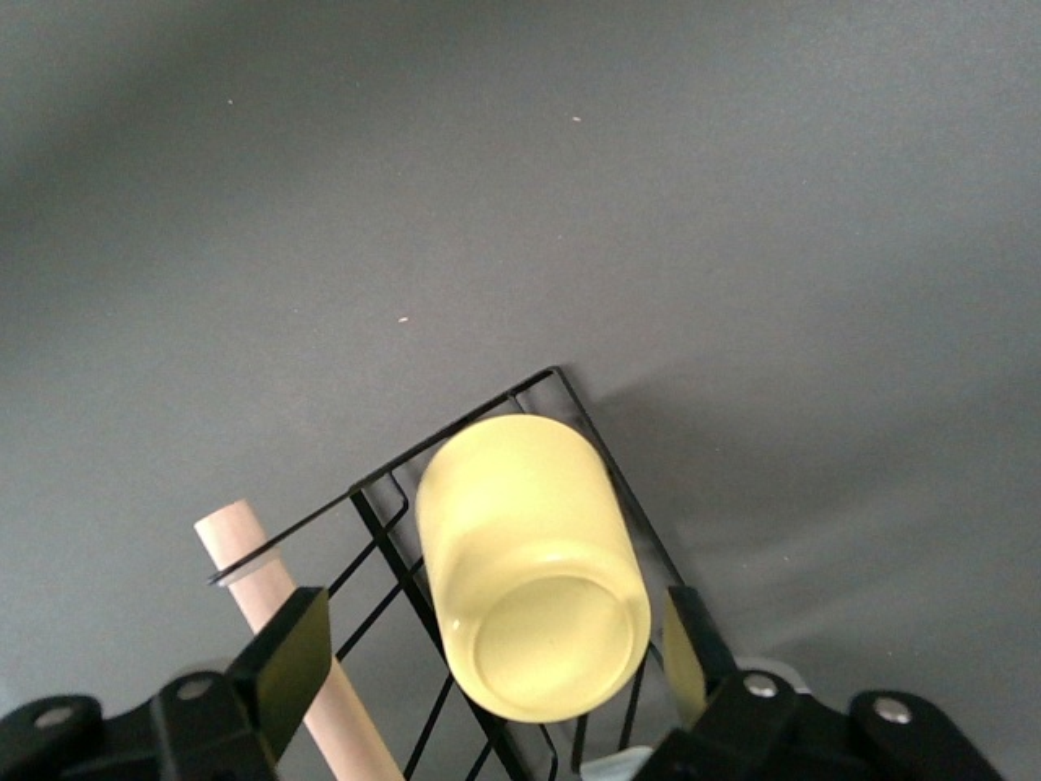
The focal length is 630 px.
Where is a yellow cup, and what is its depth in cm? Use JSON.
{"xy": [537, 584], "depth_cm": 16.9}
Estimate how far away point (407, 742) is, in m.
0.356
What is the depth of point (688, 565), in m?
0.314
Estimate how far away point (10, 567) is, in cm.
39.8
